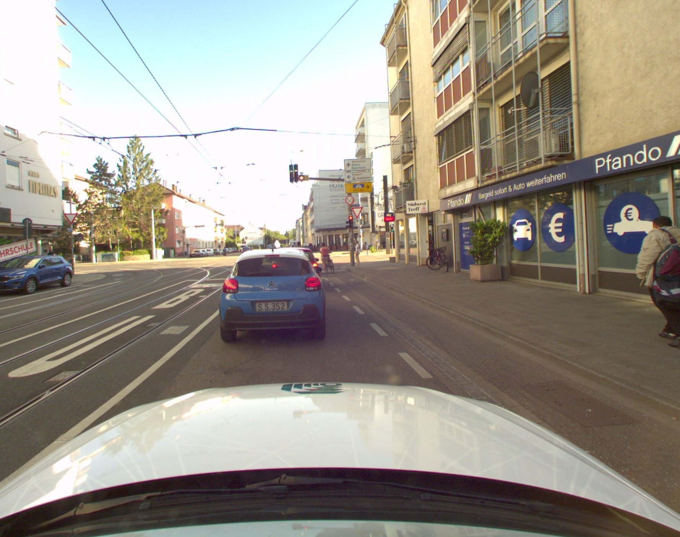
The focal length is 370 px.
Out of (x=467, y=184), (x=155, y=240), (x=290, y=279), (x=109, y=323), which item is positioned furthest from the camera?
(x=155, y=240)

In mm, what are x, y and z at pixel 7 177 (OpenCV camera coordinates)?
(-17715, -4746, 17953)

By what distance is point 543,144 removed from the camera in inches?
359

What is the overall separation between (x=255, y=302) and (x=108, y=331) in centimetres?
325

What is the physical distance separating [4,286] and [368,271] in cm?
1513

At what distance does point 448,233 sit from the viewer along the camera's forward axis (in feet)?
52.6

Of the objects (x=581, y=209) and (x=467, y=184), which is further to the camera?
(x=467, y=184)

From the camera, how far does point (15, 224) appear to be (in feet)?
60.9

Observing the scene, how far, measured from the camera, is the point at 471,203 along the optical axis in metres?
12.7

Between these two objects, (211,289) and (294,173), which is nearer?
(211,289)

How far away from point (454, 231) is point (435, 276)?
240 cm

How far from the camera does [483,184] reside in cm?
1167

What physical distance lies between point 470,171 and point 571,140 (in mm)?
3611

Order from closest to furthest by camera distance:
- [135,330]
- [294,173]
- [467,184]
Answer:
[135,330]
[467,184]
[294,173]

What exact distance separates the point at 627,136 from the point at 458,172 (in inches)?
235

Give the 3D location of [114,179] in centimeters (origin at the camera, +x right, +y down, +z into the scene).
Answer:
(-3547, -1378, 5445)

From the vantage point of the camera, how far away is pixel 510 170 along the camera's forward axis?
11.7m

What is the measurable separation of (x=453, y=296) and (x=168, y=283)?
11.8 metres

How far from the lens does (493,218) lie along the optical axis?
11477mm

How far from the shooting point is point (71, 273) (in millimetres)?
17014

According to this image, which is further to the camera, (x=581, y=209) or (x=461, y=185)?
(x=461, y=185)

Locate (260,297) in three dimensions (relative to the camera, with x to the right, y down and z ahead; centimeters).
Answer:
(-123, 44, 562)

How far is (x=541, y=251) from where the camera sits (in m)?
10.4
